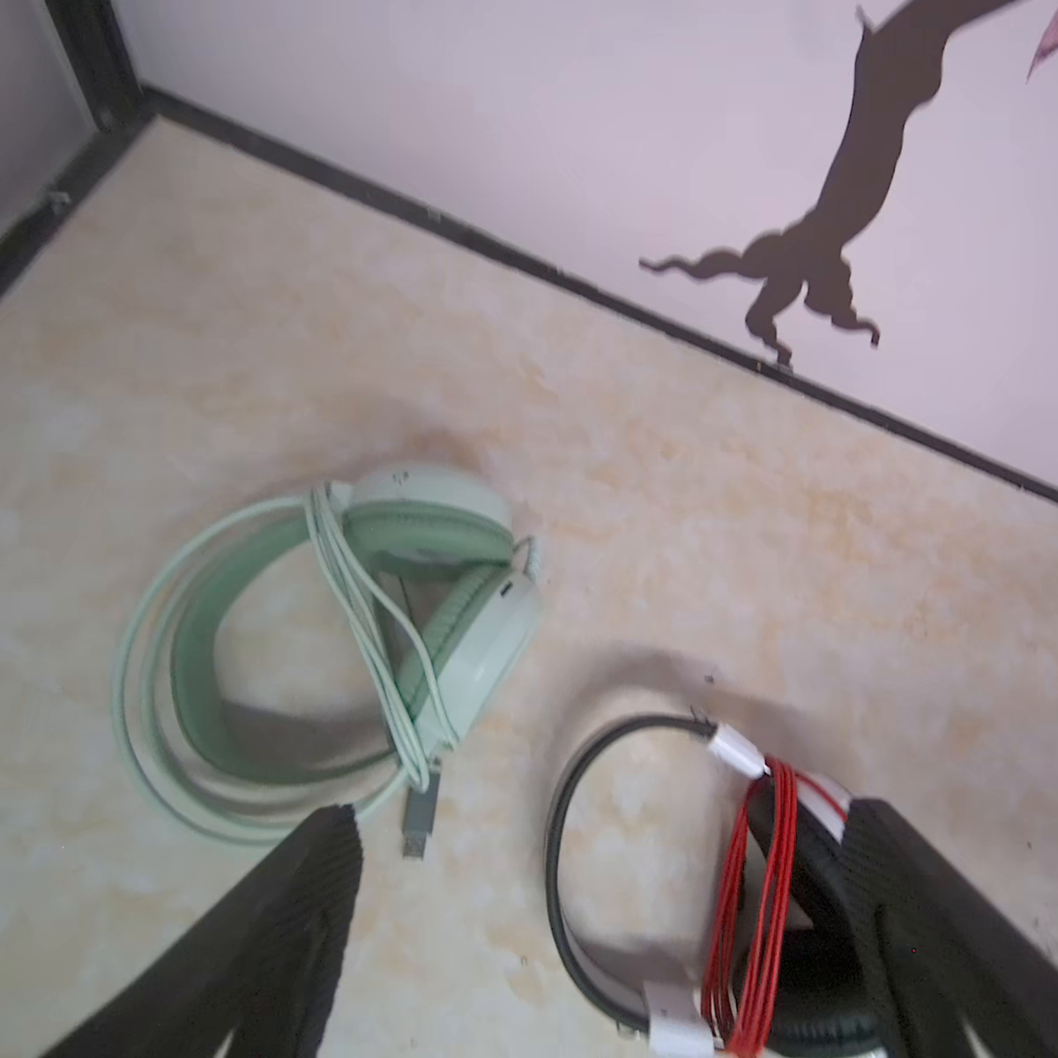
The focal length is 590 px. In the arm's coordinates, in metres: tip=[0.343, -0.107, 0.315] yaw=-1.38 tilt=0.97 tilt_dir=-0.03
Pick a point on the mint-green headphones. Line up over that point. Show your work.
Mint-green headphones: pixel (327, 642)
Spot straight below the gripper: (433, 829)
Offset right in the picture ≈ -0.076 m
Offset up in the picture ≈ 0.099 m
Picture right, in the arm's axes = (cos(yaw), sin(yaw)) = (cos(-1.38), sin(-1.38)) = (0.190, -0.982)
Picture up, in the arm's axes = (-sin(yaw), cos(yaw)) = (0.982, 0.190)
Move = offset right × picture right + offset up × picture up = -0.076 × (0.190, -0.982) + 0.099 × (0.982, 0.190) = (0.083, 0.093) m
Goal = tip + move = (0.343, -0.107) + (0.083, 0.093) = (0.426, -0.014) m
Distance to move = √(0.083² + 0.093²) = 0.125 m
Already lined up (within 0.02 m)? 0.125 ≥ 0.02, so no
